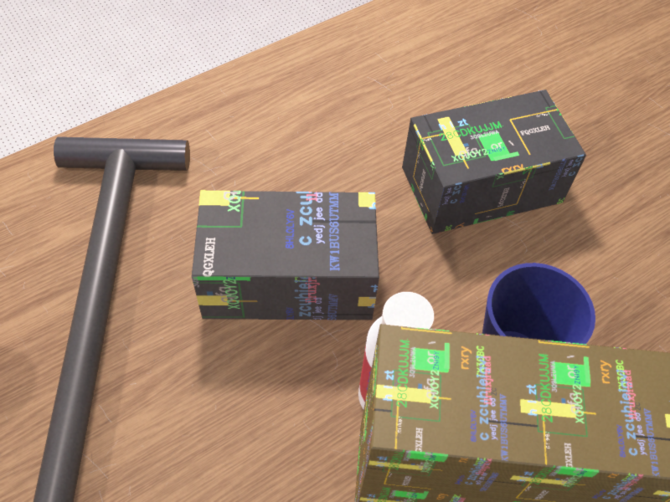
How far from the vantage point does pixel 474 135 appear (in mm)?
597

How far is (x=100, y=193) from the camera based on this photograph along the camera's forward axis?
609 mm

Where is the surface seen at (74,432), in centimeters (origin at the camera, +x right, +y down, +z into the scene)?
(-17.5, 12.2, 50.1)

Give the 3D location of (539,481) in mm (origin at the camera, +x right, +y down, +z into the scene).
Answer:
(104, 117, 379)

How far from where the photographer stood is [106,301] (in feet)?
1.84

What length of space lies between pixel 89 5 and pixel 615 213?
169.5cm

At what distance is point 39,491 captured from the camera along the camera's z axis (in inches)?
18.85

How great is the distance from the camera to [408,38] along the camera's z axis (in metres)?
0.75

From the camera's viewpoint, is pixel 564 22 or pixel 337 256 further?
pixel 564 22

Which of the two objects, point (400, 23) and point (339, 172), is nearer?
point (339, 172)

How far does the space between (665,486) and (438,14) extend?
1.790 feet

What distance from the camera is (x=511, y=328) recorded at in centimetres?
57.1

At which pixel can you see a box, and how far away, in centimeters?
[490, 160], 58.4 centimeters

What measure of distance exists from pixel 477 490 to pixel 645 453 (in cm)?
9.0

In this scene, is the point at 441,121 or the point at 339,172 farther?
the point at 339,172

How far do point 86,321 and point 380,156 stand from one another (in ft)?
0.95

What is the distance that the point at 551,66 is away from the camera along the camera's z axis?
737 mm

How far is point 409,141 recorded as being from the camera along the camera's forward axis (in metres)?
0.62
